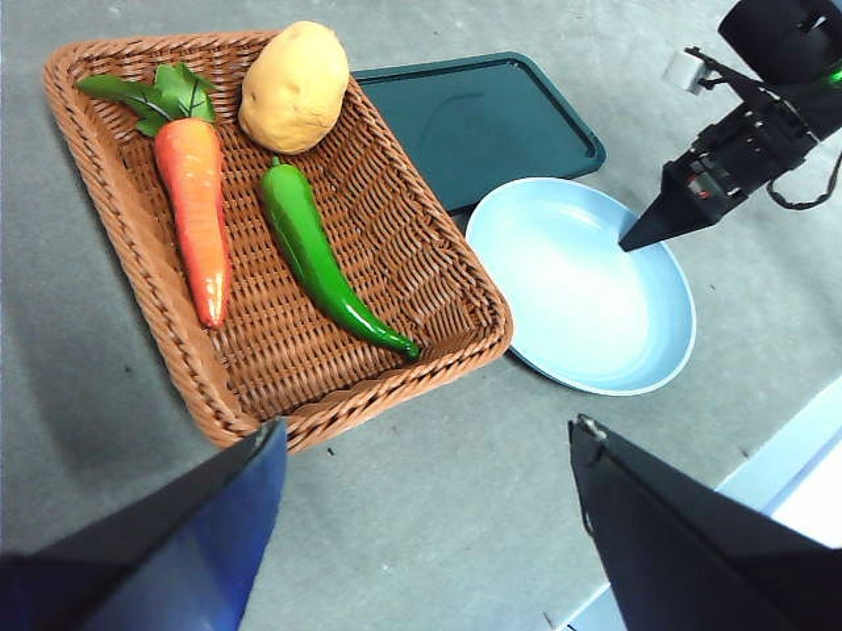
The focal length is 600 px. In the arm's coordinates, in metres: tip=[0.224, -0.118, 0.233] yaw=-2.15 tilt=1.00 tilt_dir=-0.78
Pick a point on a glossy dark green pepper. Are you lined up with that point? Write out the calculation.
Glossy dark green pepper: at (316, 258)
Spot straight below the gripper: (304, 612)
Gap right in the picture: about -0.022 m, ignoring height (the point only appears right of the landing spot because of the viewpoint)
Gap up in the picture: about 0.191 m
Picture right, in the arm's axes = (cos(yaw), sin(yaw)) = (cos(-2.15), sin(-2.15)) = (-0.547, -0.837)
Picture up, in the arm's axes = (-sin(yaw), cos(yaw)) = (0.837, -0.547)
Move = gap right * picture right + gap up * picture up = -0.022 * (-0.547, -0.837) + 0.191 * (0.837, -0.547) = (0.172, -0.086) m
New position = tip + move = (0.224, -0.118) + (0.172, -0.086) = (0.396, -0.204) m
Distance to move = sqrt(0.172^2 + (-0.086)^2) = 0.192 m
Lined up (within 0.02 m)? 0.192 >= 0.02, so no
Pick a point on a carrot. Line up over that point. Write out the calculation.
Carrot: at (195, 199)
Spot straight below the gripper: (304, 612)
Gap right in the picture: about -0.098 m
Gap up in the picture: about 0.214 m
Picture right, in the arm's axes = (cos(yaw), sin(yaw)) = (cos(-2.15), sin(-2.15)) = (-0.547, -0.837)
Picture up, in the arm's axes = (-sin(yaw), cos(yaw)) = (0.837, -0.547)
Move = gap right * picture right + gap up * picture up = -0.098 * (-0.547, -0.837) + 0.214 * (0.837, -0.547) = (0.233, -0.035) m
New position = tip + move = (0.224, -0.118) + (0.233, -0.035) = (0.457, -0.153) m
Distance to move = sqrt(0.233^2 + (-0.035)^2) = 0.236 m
Already lined up (within 0.02 m)? 0.236 >= 0.02, so no
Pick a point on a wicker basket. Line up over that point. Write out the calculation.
Wicker basket: at (382, 389)
Spot straight below the gripper: (304, 612)
Gap right in the picture: about 0.020 m
Gap up in the picture: about 0.097 m
Picture right, in the arm's axes = (cos(yaw), sin(yaw)) = (cos(-2.15), sin(-2.15)) = (-0.547, -0.837)
Picture up, in the arm's axes = (-sin(yaw), cos(yaw)) = (0.837, -0.547)
Move = gap right * picture right + gap up * picture up = 0.020 * (-0.547, -0.837) + 0.097 * (0.837, -0.547) = (0.070, -0.070) m
New position = tip + move = (0.224, -0.118) + (0.070, -0.070) = (0.294, -0.188) m
Distance to move = sqrt(0.070^2 + (-0.070)^2) = 0.099 m
Already lined up (within 0.02 m)? 0.099 >= 0.02, so no
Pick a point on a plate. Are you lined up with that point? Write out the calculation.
Plate: at (578, 288)
Spot straight below the gripper: (304, 612)
Gap right in the picture: about 0.192 m
Gap up in the picture: about 0.247 m
Picture right, in the arm's axes = (cos(yaw), sin(yaw)) = (cos(-2.15), sin(-2.15)) = (-0.547, -0.837)
Picture up, in the arm's axes = (-sin(yaw), cos(yaw)) = (0.837, -0.547)
Move = gap right * picture right + gap up * picture up = 0.192 * (-0.547, -0.837) + 0.247 * (0.837, -0.547) = (0.102, -0.296) m
New position = tip + move = (0.224, -0.118) + (0.102, -0.296) = (0.326, -0.414) m
Distance to move = sqrt(0.102^2 + (-0.296)^2) = 0.313 m
Lined up (within 0.02 m)? 0.313 >= 0.02, so no
